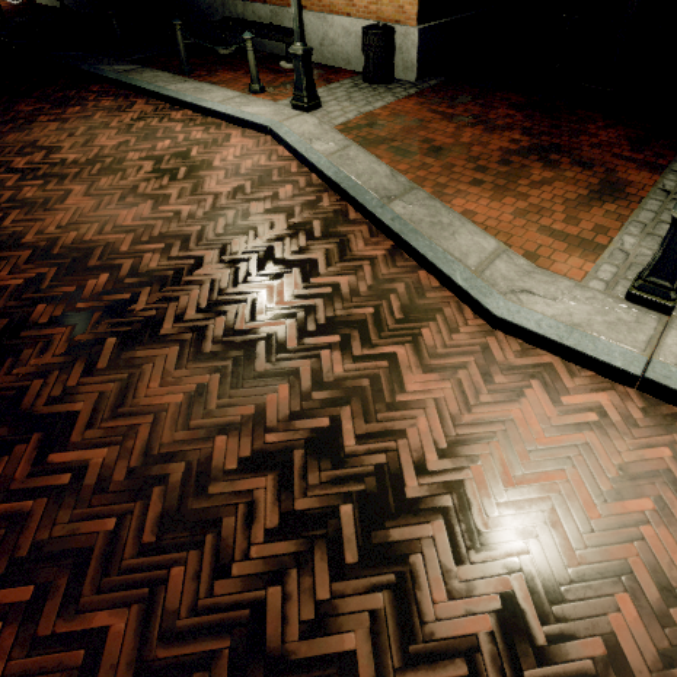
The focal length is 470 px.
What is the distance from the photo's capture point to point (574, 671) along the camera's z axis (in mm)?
2043

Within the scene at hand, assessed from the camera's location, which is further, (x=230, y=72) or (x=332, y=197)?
(x=230, y=72)

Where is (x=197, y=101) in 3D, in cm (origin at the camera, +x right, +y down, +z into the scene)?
(-231, -396, 831)

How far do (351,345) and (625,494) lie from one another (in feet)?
7.27

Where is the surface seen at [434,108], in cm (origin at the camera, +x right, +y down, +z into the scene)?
(165, -385, 787)

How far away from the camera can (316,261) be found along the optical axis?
4.79 metres

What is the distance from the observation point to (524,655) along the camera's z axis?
6.94 feet

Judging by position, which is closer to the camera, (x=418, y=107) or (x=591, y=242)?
(x=591, y=242)

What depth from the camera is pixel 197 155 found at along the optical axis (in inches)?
274

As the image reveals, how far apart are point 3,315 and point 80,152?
12.3ft

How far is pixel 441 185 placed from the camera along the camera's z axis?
5701 millimetres

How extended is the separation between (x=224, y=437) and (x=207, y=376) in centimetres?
63

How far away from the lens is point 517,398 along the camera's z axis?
3.30 m

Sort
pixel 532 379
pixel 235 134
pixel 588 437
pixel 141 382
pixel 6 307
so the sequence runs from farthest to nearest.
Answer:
pixel 235 134
pixel 6 307
pixel 141 382
pixel 532 379
pixel 588 437

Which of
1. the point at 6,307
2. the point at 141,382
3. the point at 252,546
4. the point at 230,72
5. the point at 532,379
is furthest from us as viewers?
the point at 230,72

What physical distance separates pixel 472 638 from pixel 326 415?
5.37ft

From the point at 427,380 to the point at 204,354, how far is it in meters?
1.79

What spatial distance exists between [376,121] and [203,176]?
9.50 ft

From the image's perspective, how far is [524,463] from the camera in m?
2.89

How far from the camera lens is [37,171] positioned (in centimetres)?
672

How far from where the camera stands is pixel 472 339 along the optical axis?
3.79 metres

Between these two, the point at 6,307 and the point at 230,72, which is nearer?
the point at 6,307

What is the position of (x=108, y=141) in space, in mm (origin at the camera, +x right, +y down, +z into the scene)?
(-3341, -2884, 7438)
